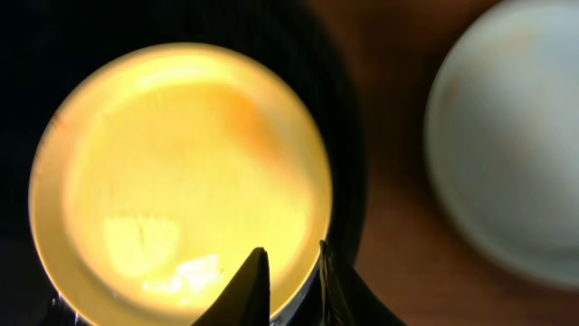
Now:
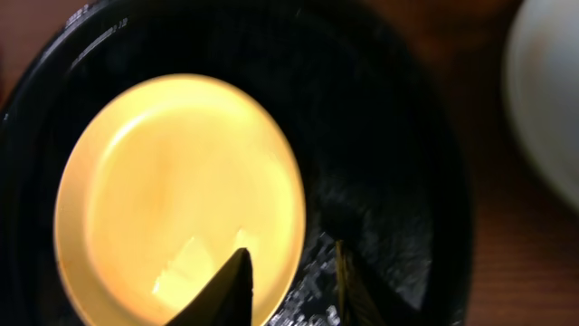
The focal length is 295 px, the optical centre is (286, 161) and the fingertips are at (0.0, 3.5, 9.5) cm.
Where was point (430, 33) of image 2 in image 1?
[367, 62]
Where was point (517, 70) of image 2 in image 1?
[435, 111]
